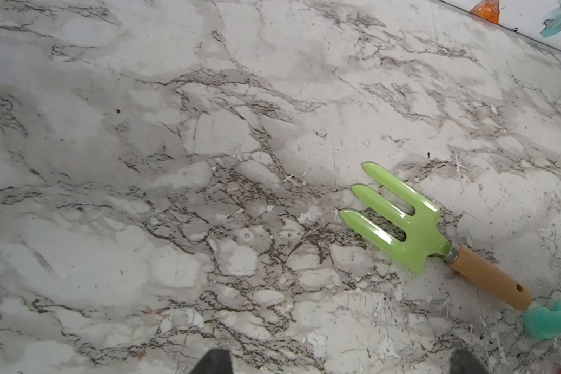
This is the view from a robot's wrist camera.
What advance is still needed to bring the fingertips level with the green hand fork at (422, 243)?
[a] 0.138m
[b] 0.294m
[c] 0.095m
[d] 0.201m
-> d
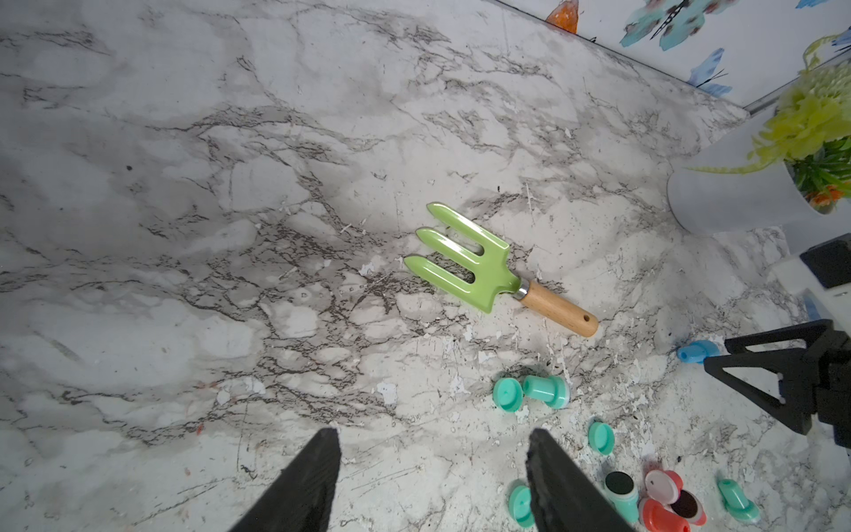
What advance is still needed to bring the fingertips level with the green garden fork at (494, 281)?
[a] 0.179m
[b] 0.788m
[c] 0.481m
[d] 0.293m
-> a
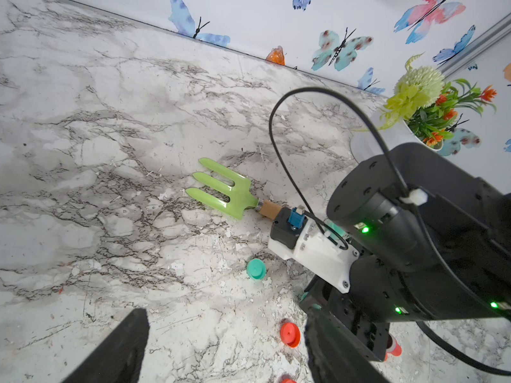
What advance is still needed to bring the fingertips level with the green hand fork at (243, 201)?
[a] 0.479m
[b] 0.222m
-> b
